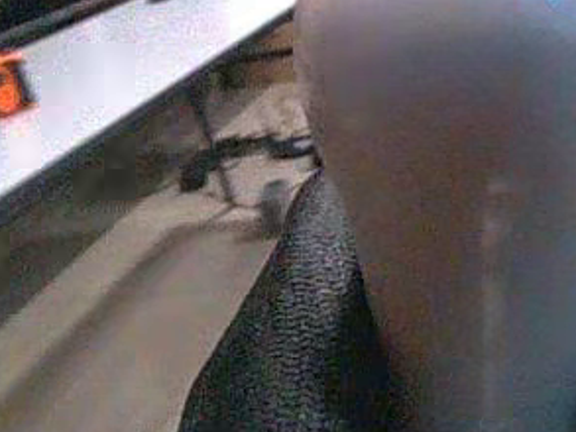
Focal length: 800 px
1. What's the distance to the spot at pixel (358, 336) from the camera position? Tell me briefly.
Around 0.064 m.
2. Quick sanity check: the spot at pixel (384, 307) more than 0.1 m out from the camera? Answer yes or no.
no
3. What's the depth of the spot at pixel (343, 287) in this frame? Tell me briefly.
Roughly 0.066 m from the viewpoint.
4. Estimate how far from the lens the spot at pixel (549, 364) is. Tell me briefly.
Around 0.060 m.
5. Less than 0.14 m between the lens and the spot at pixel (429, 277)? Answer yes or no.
yes
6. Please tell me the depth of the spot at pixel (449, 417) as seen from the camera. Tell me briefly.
The spot at pixel (449, 417) sits about 0.064 m away.
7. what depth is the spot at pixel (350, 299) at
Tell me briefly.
Looks like 0.066 m.
